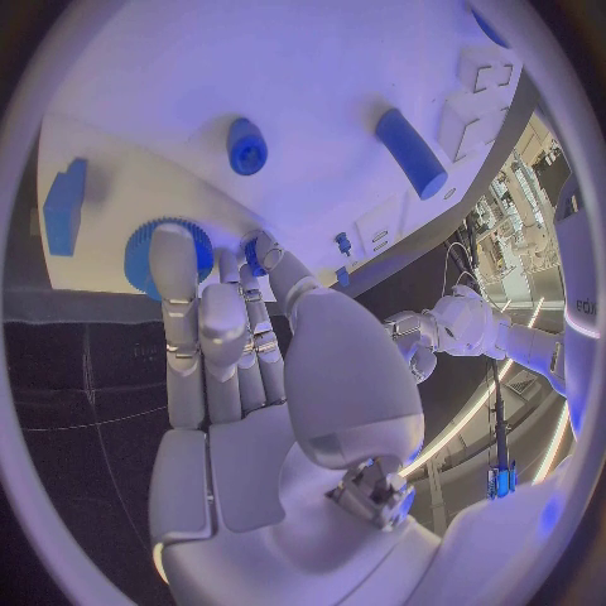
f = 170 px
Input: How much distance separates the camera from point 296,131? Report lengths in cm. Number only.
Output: 5.7
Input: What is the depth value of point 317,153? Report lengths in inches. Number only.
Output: 2.8
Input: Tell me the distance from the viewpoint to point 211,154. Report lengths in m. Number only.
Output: 0.051
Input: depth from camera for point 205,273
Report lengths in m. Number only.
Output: 0.114
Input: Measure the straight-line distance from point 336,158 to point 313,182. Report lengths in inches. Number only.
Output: 0.7
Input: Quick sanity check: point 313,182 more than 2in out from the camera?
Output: yes
